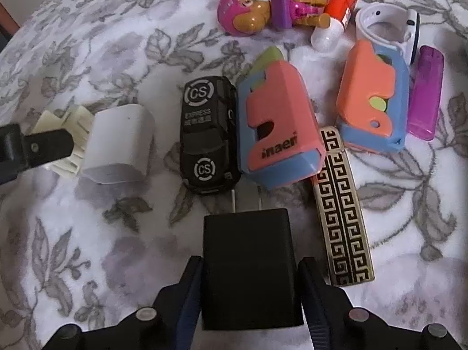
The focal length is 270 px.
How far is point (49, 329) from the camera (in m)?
0.139
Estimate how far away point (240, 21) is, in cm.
16.2
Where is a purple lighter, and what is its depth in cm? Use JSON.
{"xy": [424, 100], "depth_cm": 13.3}
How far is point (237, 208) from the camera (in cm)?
14.3
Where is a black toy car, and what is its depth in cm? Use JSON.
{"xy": [208, 118], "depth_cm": 13.3}
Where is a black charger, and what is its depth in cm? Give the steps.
Location: (249, 290)
Edge pixels: (203, 275), (296, 266)
Size in pixels = √((296 - 203)² + (275 - 266)²) = 93 px
Physical size ≈ 3.7 cm
Depth = focal length × physical size / size in pixels = 270 × 3.7 / 93 = 10.7 cm
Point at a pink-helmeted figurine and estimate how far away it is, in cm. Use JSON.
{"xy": [240, 14], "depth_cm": 16.0}
